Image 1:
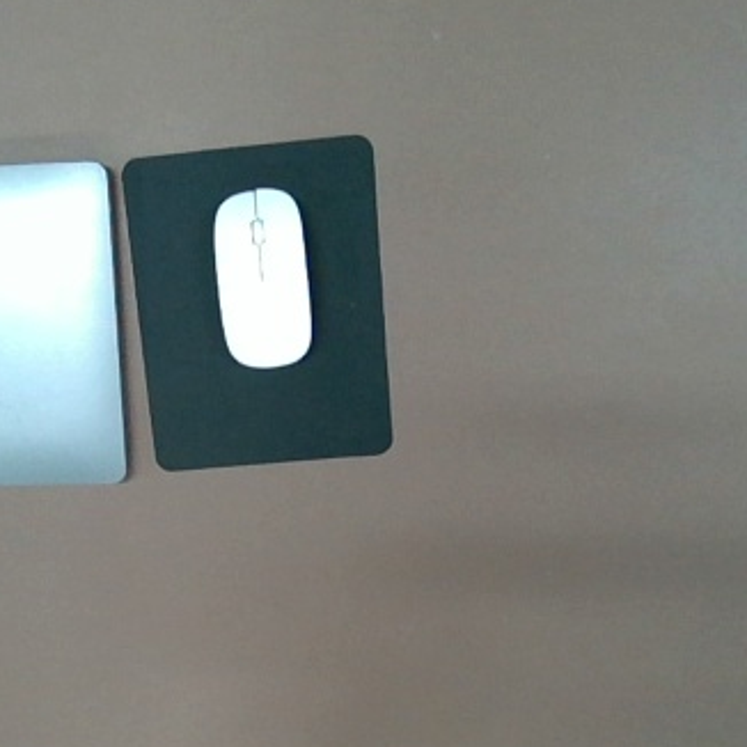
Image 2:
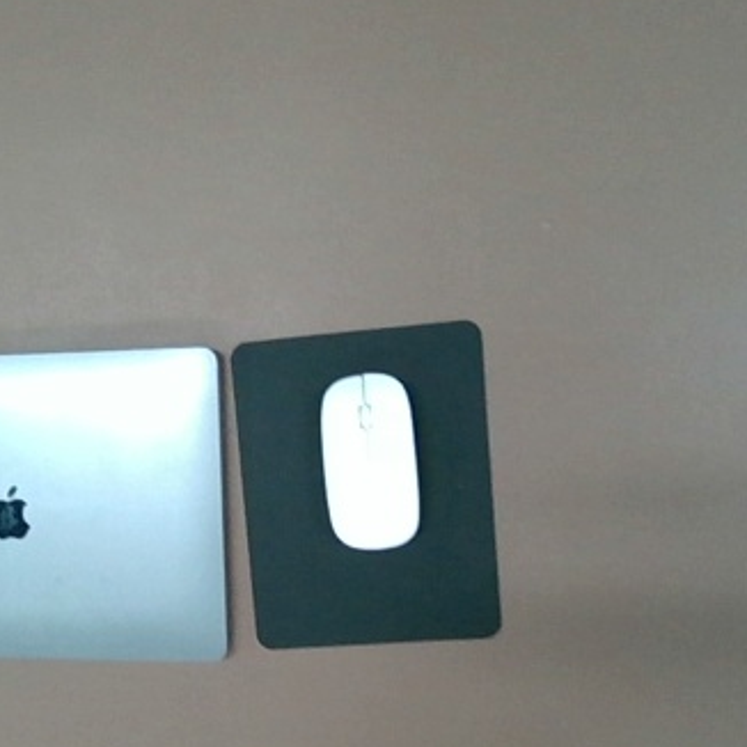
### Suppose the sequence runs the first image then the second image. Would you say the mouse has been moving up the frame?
no

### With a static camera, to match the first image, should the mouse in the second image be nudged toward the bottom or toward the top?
toward the top

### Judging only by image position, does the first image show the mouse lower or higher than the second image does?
higher

